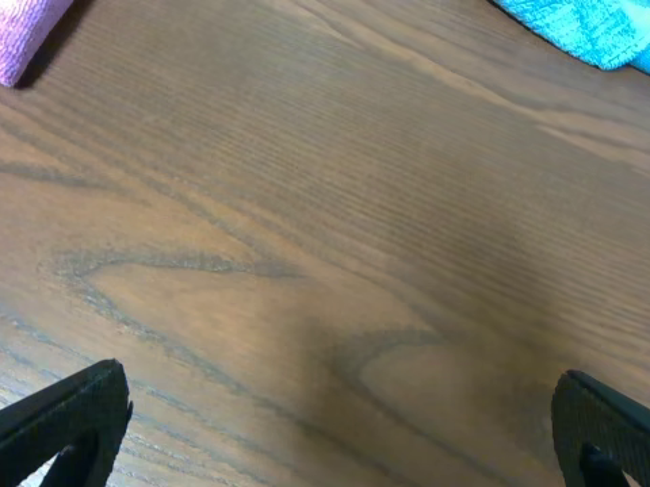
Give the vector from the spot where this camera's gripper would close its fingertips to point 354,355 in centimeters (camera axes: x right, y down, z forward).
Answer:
(1.2, 2.1, 12.3)

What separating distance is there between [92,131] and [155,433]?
16.4 centimetres

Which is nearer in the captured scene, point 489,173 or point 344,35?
point 489,173

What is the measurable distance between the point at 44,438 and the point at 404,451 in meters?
0.168

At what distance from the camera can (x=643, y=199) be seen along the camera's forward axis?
29.7 centimetres

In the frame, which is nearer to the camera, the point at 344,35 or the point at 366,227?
the point at 366,227

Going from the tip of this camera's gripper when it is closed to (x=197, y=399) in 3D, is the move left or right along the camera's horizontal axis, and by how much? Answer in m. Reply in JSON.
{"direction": "left", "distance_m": 0.059}

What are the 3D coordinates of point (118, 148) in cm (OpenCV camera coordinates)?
(-11.3, -5.3, 24.4)

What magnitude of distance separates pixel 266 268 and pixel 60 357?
99 millimetres

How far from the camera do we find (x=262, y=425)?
197 mm

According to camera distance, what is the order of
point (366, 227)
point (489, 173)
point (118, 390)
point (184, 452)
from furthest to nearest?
1. point (489, 173)
2. point (366, 227)
3. point (184, 452)
4. point (118, 390)

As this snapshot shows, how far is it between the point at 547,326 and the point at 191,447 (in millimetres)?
194

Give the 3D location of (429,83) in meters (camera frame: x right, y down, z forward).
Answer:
(0.075, -0.115, 0.311)

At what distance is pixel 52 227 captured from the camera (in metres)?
0.219

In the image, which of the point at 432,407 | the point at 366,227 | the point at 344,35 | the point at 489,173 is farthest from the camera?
the point at 344,35

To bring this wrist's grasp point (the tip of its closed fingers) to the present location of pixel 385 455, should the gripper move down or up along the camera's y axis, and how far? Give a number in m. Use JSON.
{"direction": "down", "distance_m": 0.063}

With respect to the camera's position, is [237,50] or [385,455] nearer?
[385,455]

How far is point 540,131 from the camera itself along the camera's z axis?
309 mm

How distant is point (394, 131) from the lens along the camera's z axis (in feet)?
0.933

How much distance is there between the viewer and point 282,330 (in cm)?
21.7

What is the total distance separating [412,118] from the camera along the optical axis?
0.960ft

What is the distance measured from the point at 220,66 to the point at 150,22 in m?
0.057

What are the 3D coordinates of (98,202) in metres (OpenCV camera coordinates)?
(-0.117, -0.021, 0.229)

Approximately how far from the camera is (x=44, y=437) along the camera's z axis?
2.80 inches

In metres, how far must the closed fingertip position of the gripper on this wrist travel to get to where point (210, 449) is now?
0.121

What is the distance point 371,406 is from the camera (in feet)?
0.684

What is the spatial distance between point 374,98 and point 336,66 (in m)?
0.035
